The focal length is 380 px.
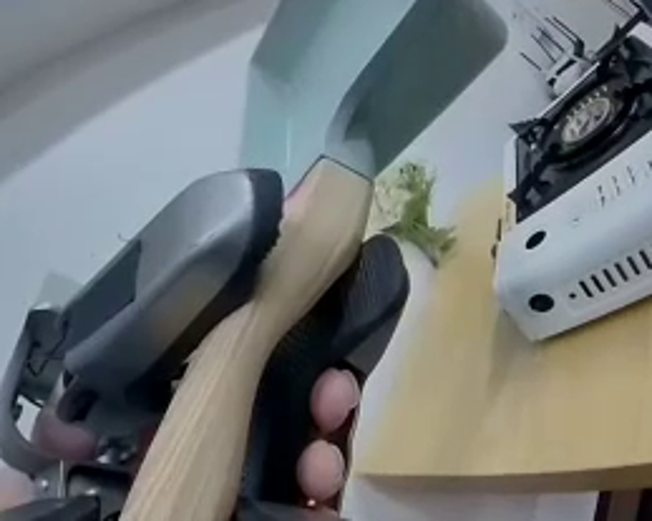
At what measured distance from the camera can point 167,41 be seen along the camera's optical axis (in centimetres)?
66.4

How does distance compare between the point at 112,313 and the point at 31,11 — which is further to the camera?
the point at 31,11

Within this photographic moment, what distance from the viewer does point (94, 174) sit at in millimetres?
445

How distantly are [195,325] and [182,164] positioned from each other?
51.3 centimetres

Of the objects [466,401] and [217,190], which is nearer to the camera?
[217,190]

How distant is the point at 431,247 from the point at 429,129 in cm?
41.4

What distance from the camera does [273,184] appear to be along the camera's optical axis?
3.03 inches

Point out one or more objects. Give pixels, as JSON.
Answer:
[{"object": "pan", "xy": [371, 28]}, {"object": "stove", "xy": [633, 192]}]

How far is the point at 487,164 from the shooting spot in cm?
109.4

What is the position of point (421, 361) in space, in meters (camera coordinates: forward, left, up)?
(0.537, -0.133, -0.131)

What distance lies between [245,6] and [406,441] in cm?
98.5

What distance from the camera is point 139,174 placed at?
0.485 m

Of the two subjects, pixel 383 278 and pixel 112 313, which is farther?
pixel 383 278

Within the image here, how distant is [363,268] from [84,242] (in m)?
0.415

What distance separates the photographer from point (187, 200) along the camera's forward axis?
3.05 inches

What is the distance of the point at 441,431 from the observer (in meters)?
0.409

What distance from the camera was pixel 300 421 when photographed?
97 mm

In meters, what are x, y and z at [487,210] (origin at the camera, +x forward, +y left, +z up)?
(0.725, -0.288, 0.090)
